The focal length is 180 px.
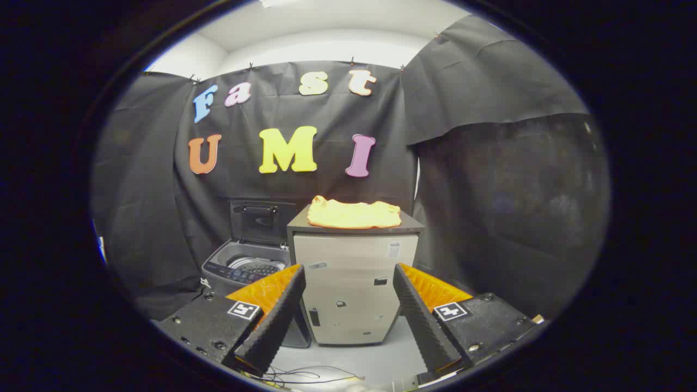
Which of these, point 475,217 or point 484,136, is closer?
point 484,136

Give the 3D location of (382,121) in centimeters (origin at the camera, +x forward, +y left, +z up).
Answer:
(101.4, -18.5, 55.8)

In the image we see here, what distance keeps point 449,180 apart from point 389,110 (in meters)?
0.645

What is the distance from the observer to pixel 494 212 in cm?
52.8

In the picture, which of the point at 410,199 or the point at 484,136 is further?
the point at 410,199

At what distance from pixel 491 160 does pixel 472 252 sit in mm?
472

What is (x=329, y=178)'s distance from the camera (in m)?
1.041

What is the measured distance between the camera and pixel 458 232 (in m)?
0.728

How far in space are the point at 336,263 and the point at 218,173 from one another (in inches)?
41.77

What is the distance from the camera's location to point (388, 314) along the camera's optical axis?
0.531 m

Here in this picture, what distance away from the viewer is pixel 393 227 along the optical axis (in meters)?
0.470

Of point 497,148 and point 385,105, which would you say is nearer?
point 497,148

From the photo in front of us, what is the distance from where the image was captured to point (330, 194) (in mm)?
1065

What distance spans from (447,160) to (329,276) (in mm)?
799

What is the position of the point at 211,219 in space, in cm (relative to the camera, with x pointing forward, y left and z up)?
(95.4, 103.5, -17.8)

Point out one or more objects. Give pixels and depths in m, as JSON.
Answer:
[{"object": "grey top-loading washing machine", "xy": [245, 267], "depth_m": 0.631}, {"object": "folded yellow garment", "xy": [353, 214], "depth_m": 0.507}, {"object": "beige cabinet", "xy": [354, 283], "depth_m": 0.482}]

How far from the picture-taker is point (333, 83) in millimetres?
918

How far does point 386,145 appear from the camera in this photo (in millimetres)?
1026
